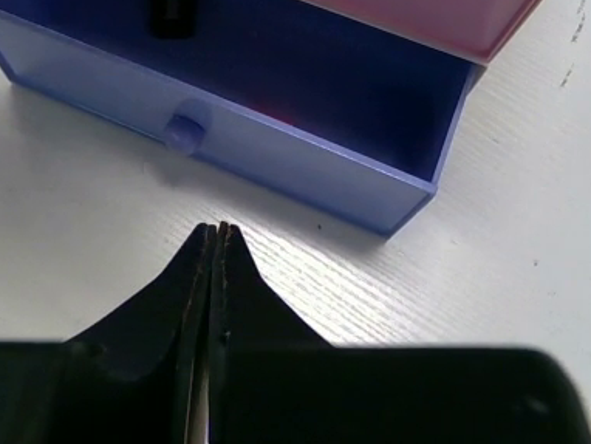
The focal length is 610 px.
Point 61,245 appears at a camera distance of 298 mm.
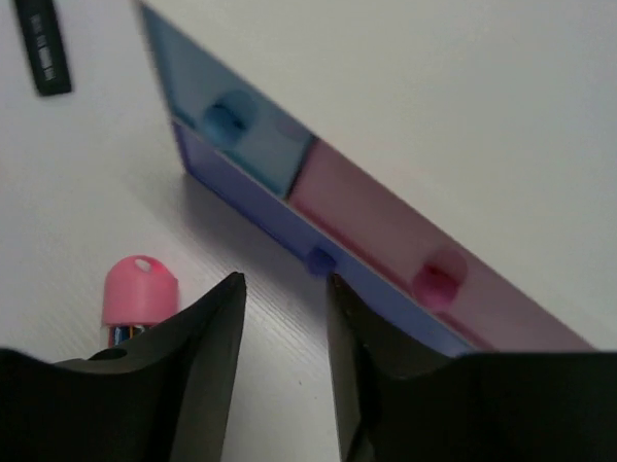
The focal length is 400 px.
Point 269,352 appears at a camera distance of 266 mm.
